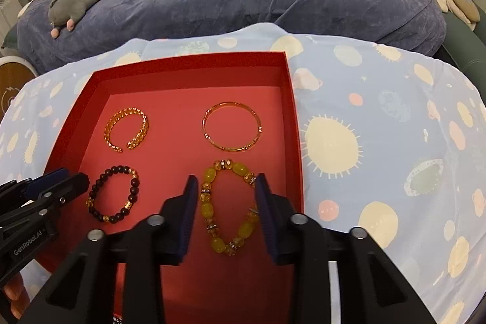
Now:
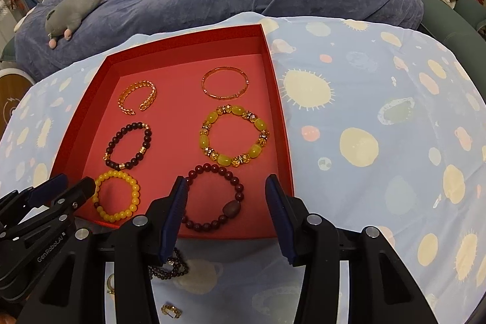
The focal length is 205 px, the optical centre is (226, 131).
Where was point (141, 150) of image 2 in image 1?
[127, 205]
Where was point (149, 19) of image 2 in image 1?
[155, 15]
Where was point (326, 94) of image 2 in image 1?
[353, 154]
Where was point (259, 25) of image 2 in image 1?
[283, 53]
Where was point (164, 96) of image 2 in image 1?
[157, 133]
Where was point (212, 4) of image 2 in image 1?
[225, 4]
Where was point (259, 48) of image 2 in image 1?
[279, 80]
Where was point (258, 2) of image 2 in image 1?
[276, 5]
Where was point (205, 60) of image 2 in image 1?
[210, 87]
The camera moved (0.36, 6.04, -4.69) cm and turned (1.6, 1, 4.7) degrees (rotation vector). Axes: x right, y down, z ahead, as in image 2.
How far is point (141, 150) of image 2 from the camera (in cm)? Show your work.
In image 1: (127, 205)
Lens distortion: too large to triangulate
Depth by eye ≈ 21.0 cm
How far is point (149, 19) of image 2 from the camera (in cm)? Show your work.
In image 1: (155, 15)
Lens distortion: too large to triangulate
Depth by eye ≈ 67.8 cm
